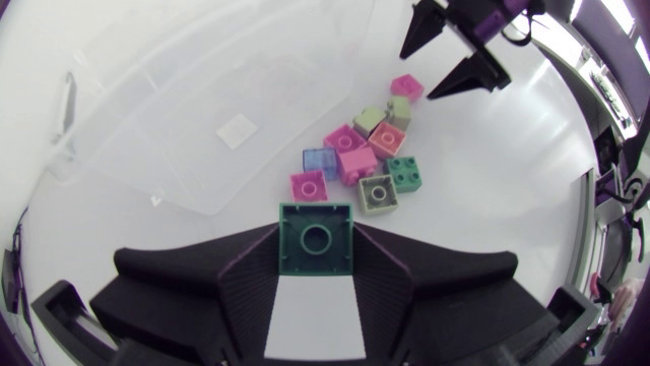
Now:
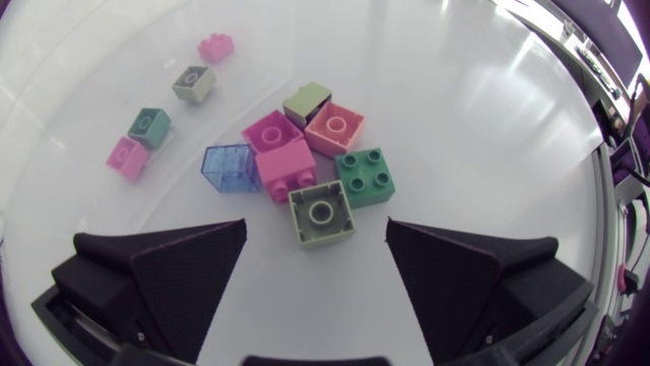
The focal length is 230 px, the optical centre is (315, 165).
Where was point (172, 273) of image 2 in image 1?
on the gripper
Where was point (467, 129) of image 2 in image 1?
[473, 146]
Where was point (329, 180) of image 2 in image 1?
[382, 173]
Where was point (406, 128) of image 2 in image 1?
[431, 143]
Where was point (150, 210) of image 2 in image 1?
[242, 188]
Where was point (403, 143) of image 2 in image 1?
[428, 153]
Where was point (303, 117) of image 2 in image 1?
[368, 131]
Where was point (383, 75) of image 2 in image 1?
[417, 100]
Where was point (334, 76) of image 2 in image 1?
[382, 98]
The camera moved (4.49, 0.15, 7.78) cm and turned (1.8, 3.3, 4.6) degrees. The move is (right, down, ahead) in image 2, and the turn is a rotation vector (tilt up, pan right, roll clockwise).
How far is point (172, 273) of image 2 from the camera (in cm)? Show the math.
Same point in image 1: it moves with the camera, so can't triangulate
Estimated depth ≈ 5.0 cm
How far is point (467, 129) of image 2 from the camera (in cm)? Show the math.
Same point in image 1: (473, 146)
Lens distortion: too large to triangulate
Estimated depth ≈ 17.7 cm
